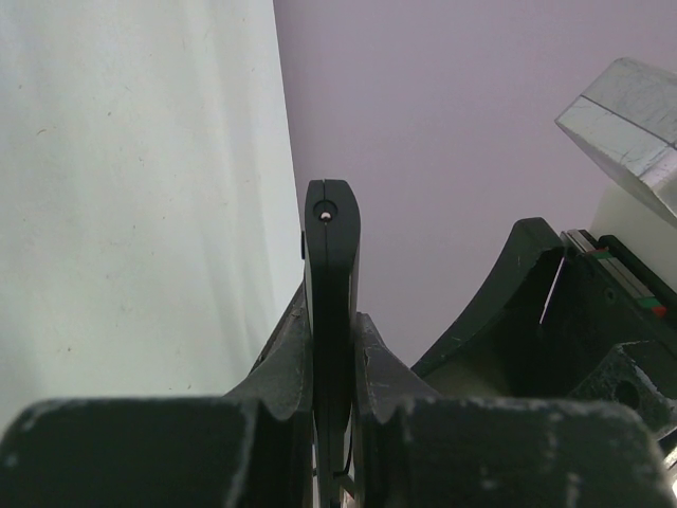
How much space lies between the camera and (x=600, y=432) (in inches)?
1.38

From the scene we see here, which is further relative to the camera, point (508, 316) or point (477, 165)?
point (477, 165)

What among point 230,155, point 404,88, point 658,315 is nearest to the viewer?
point 658,315

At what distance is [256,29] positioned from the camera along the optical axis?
46.0 centimetres

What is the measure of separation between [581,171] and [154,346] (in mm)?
652

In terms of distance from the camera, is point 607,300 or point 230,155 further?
point 230,155

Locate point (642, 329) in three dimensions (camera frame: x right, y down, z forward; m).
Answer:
(0.089, 0.021, 0.121)

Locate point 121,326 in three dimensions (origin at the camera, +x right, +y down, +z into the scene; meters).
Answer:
(-0.115, 0.036, 0.214)

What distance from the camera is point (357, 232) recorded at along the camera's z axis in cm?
9.1

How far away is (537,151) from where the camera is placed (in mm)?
637

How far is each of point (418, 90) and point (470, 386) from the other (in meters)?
0.545

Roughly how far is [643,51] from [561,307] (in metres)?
0.622

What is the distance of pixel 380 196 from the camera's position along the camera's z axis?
0.689 m

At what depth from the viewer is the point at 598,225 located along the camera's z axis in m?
0.158

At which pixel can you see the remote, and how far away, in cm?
(332,249), 8.9 cm

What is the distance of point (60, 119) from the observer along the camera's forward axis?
17.8 cm

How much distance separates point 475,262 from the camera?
27.88 inches
